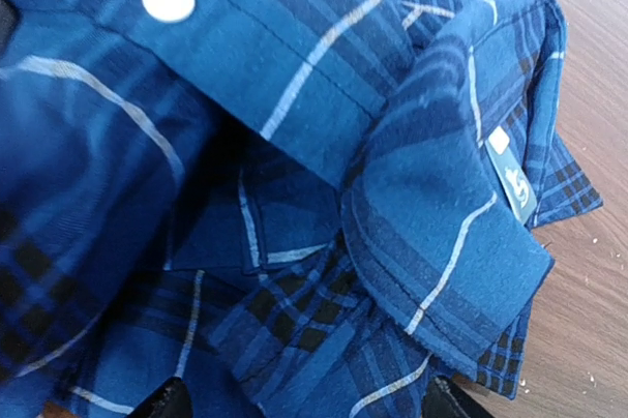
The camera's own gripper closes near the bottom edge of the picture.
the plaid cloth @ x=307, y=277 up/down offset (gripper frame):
1.3 cm up
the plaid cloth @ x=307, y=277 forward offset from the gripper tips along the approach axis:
4.6 cm
